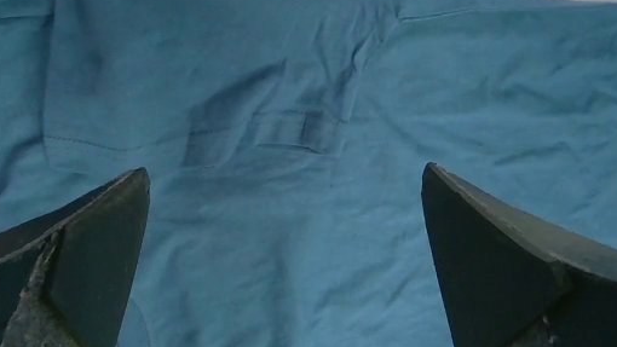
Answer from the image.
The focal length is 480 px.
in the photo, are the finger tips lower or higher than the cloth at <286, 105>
Lower.
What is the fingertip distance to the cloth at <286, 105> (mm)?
131 mm.
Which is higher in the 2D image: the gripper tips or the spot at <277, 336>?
The gripper tips.
